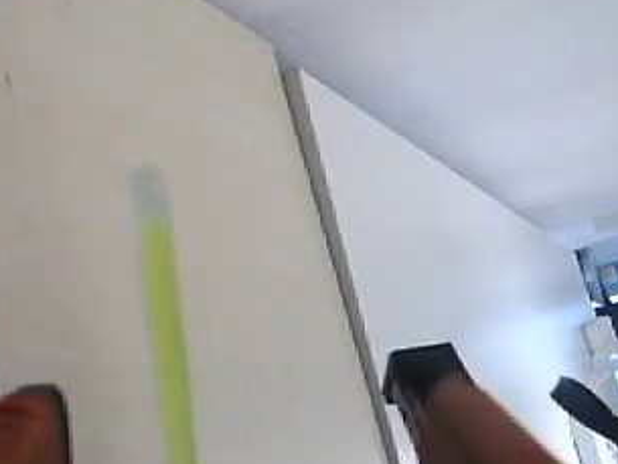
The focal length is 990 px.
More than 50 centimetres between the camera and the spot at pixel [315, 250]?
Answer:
yes
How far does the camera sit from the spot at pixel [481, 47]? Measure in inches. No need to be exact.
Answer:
42 inches
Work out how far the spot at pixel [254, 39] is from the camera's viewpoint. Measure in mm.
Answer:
949 millimetres
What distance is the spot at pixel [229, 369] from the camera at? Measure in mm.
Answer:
678 millimetres
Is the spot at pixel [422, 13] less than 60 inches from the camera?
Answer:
yes
